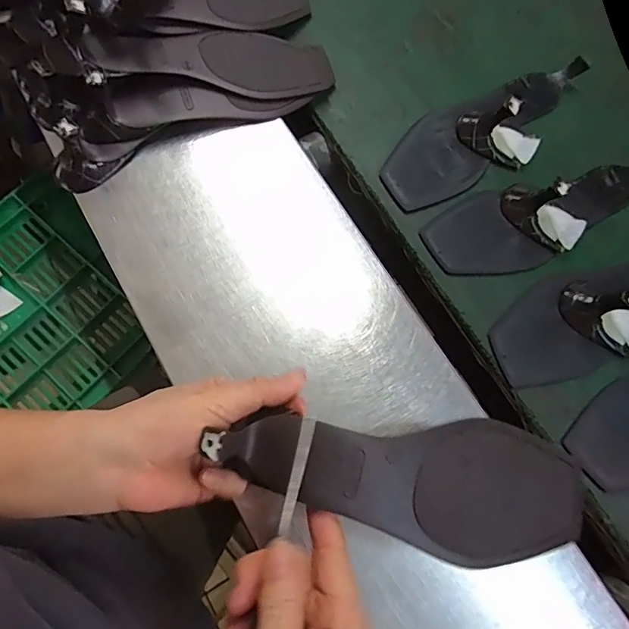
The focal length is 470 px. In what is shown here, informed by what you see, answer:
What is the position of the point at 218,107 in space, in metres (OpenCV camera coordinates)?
(-0.088, -0.191, 0.431)

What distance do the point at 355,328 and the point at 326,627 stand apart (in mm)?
206

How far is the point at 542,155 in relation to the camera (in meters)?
0.46

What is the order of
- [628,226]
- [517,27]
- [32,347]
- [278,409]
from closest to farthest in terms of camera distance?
[278,409] → [628,226] → [517,27] → [32,347]

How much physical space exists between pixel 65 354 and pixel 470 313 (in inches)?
19.60

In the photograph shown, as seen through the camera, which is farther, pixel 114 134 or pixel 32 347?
pixel 32 347

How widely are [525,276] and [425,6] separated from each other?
329mm

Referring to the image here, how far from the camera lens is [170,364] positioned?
1.200 ft

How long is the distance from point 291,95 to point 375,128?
8.7 centimetres

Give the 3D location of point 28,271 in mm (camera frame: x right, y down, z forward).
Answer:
(-380, -57, 620)

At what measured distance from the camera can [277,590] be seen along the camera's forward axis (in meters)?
0.24

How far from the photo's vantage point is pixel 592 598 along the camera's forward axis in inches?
12.91

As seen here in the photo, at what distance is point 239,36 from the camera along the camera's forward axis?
0.46 meters

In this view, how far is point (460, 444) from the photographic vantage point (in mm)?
279

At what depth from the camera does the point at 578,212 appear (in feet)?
1.44

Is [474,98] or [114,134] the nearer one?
[114,134]

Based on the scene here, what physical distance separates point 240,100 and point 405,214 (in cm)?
18.7

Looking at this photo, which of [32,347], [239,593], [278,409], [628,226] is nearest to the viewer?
[239,593]

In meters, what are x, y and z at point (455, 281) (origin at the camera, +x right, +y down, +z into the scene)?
(0.126, -0.029, 0.418)

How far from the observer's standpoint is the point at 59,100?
41.0 cm

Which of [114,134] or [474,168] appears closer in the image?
[114,134]

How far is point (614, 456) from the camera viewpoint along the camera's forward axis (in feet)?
1.23

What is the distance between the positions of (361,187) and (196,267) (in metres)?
0.17
